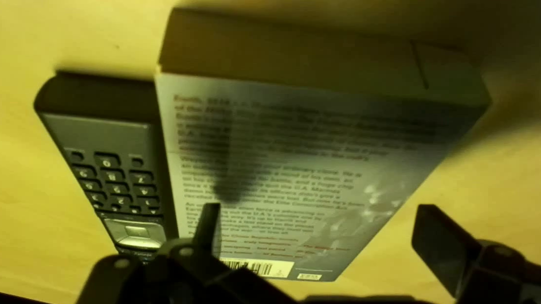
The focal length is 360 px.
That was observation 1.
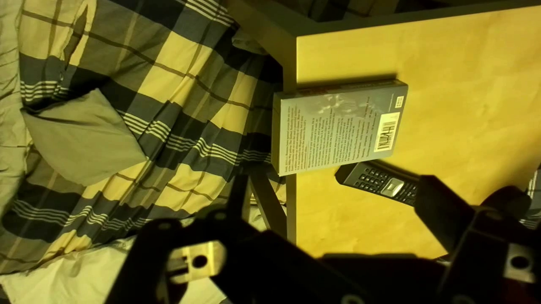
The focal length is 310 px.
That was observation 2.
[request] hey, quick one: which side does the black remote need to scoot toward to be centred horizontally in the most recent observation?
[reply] left
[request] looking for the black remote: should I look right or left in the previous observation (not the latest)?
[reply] left
